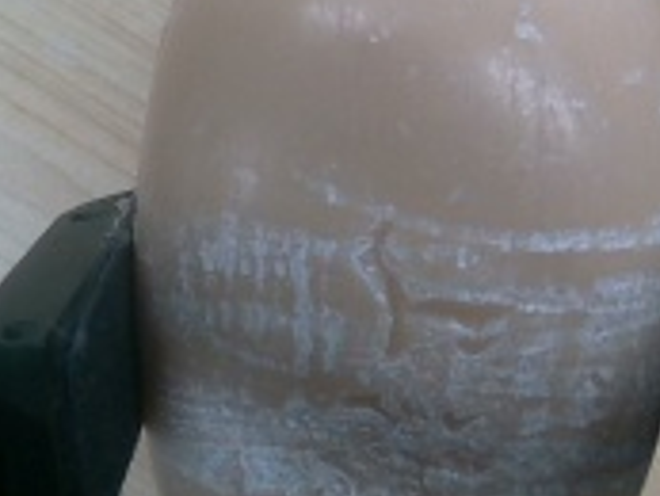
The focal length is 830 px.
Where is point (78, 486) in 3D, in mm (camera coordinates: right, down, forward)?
(-21, 20, 71)

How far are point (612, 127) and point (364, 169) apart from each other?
2.2 cm

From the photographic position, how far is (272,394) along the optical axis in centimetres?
7.8

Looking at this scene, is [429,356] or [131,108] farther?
[131,108]

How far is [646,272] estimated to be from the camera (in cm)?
7.8

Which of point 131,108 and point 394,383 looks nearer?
point 394,383

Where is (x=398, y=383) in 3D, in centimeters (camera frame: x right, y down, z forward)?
(0.6, 1.2, 7.6)

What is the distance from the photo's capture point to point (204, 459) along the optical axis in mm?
84

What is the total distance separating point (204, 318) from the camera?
0.259 feet

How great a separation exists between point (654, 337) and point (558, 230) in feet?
0.059

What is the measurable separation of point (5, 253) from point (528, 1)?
4.70 inches

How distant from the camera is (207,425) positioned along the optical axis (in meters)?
0.082

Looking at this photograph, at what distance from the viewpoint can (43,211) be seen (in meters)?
0.154

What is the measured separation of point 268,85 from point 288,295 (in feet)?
0.061

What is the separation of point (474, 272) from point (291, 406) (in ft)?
0.070

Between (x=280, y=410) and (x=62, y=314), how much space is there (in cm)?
2.2

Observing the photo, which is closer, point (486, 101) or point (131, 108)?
point (486, 101)

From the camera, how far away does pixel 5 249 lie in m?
0.156

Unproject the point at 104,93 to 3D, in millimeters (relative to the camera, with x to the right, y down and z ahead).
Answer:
(-40, -28, 149)

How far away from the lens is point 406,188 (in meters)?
0.071

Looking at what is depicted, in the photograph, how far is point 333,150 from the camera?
0.071 meters
